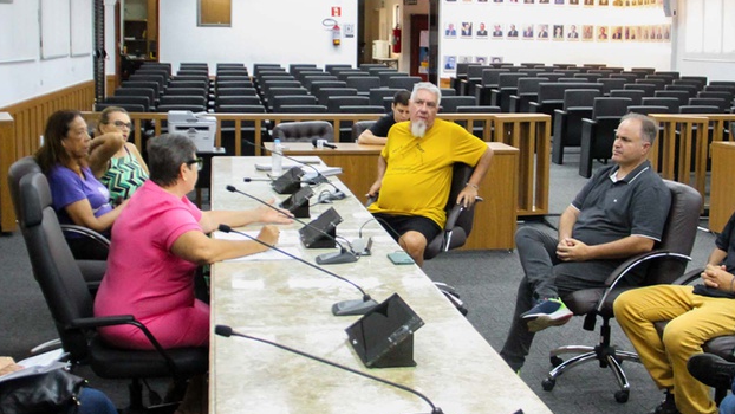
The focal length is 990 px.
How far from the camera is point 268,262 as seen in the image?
353cm

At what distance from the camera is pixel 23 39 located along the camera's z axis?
10.2 metres

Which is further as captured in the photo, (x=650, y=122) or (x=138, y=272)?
(x=650, y=122)

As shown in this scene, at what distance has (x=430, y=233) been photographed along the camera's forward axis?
5273mm

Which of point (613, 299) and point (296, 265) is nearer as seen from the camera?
point (296, 265)

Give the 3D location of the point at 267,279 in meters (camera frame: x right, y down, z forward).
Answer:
(-0.33, 0.24, 3.26)

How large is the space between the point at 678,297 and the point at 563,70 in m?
16.4

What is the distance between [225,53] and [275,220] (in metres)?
18.8

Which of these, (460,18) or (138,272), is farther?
(460,18)

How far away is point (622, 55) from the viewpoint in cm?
2328

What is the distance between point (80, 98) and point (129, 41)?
28.5 feet

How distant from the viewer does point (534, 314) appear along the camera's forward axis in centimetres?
397

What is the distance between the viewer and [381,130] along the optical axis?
23.6 ft

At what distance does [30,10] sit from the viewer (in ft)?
35.2

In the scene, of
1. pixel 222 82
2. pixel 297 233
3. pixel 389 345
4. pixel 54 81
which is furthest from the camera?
pixel 222 82

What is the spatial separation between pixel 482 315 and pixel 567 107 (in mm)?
7279

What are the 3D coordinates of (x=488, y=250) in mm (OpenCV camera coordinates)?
(901, 321, 7331)

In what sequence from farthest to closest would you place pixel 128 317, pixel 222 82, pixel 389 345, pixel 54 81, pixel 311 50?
1. pixel 311 50
2. pixel 222 82
3. pixel 54 81
4. pixel 128 317
5. pixel 389 345

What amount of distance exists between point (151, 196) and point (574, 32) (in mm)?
20933

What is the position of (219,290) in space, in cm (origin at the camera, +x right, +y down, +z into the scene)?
(-46, 26, 311)

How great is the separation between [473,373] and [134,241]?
1.48 m

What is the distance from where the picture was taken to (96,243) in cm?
453

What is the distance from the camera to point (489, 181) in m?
7.12
